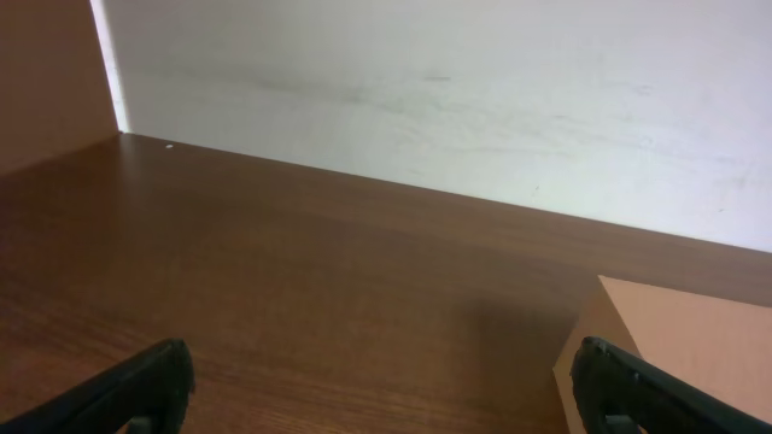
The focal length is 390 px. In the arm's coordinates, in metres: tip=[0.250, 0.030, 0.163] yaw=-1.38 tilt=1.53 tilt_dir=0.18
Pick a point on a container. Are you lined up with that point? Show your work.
Container: at (699, 338)
Going straight down, the gripper lands: below the picture
Error right in the picture ≈ 0.207 m
Error up in the picture ≈ 0.110 m
Picture right, in the arm's axes = (cos(yaw), sin(yaw)) = (cos(-1.38), sin(-1.38)) = (0.190, -0.982)
Picture up, in the arm's axes = (-sin(yaw), cos(yaw)) = (0.982, 0.190)
Move = error right · picture right + error up · picture up = 0.207 · (0.190, -0.982) + 0.110 · (0.982, 0.190) = (0.147, -0.182) m
New position = tip + move = (0.250, 0.030) + (0.147, -0.182) = (0.397, -0.152) m
Distance to move = √(0.147² + (-0.182)²) = 0.234 m
Lined up (within 0.02 m)? 0.234 ≥ 0.02, so no
